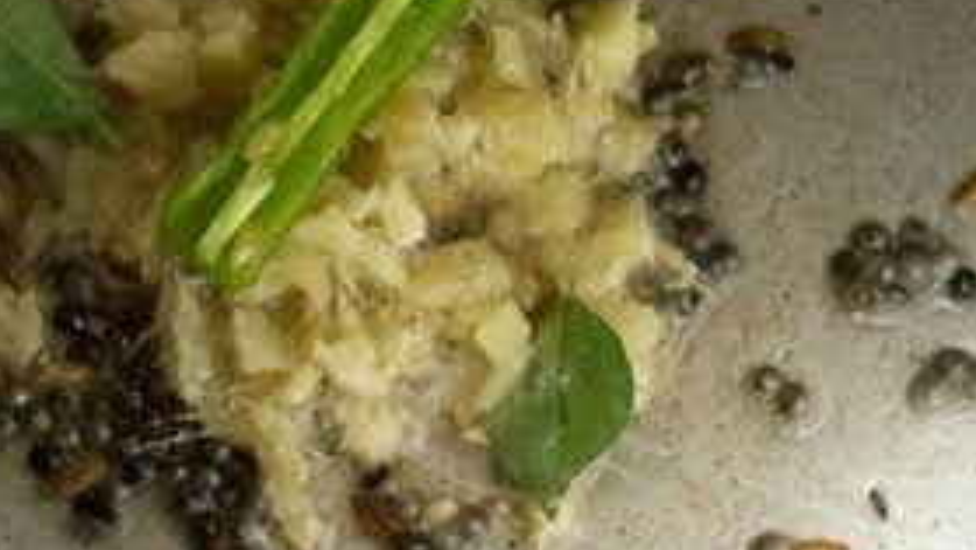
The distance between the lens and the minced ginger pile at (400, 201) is 35 centimetres.
